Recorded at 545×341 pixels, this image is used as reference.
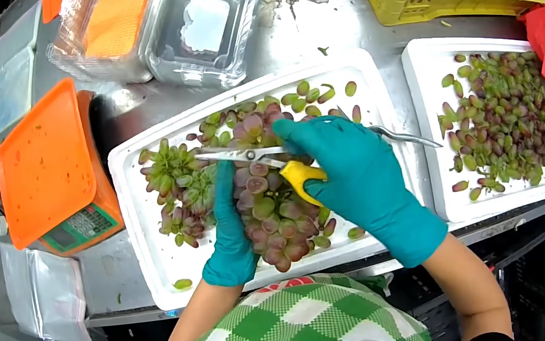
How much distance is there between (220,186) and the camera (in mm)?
275

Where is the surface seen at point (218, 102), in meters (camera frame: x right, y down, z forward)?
(-0.083, -0.106, 0.441)

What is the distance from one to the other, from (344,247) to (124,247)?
16.37 inches

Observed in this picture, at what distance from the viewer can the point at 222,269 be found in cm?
29.9

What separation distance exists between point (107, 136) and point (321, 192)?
47.1 centimetres

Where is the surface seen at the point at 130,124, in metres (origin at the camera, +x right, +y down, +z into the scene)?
(-0.271, -0.097, 0.514)

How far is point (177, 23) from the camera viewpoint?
1.281 ft

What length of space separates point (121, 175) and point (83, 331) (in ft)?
1.33

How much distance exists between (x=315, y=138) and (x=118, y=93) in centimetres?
48.1

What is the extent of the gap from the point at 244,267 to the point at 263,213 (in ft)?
0.23

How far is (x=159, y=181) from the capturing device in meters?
0.42

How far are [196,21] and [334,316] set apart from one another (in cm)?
42.1

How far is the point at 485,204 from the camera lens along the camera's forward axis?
406mm

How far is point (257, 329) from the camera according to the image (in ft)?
0.64

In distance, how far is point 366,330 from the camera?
0.16 metres

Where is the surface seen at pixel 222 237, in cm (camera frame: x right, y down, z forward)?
(-5.1, 6.8, 29.4)

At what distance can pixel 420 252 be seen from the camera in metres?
0.22

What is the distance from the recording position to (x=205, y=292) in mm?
304
